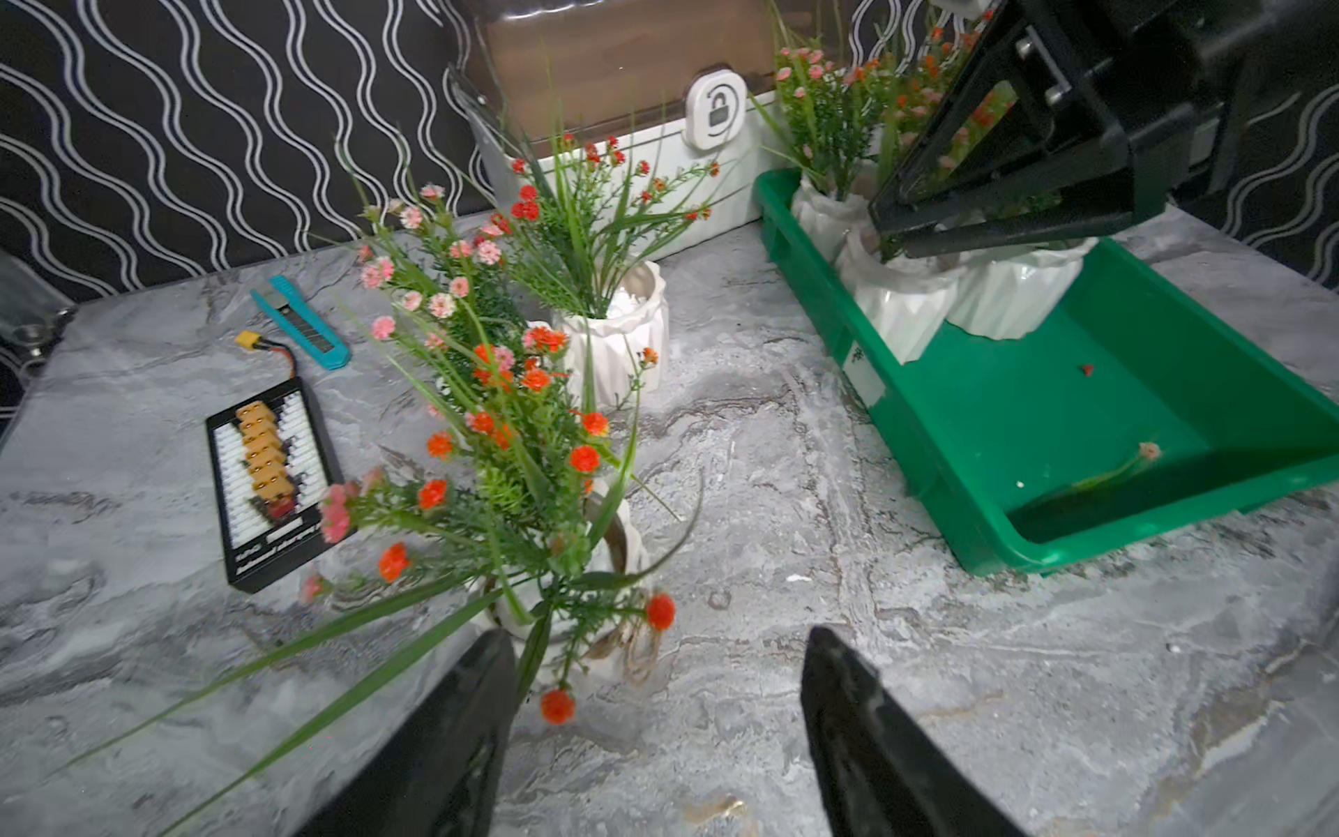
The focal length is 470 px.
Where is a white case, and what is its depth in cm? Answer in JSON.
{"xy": [638, 65], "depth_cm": 32.1}
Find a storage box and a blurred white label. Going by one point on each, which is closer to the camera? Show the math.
Storage box: pixel (920, 449), depth ~ 30.0 cm
Blurred white label: pixel (861, 363), depth ~ 35.3 cm
Depths: 30.0 < 35.3
Closer: storage box
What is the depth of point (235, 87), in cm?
42.7
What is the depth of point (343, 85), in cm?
45.1
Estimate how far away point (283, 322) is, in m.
0.422
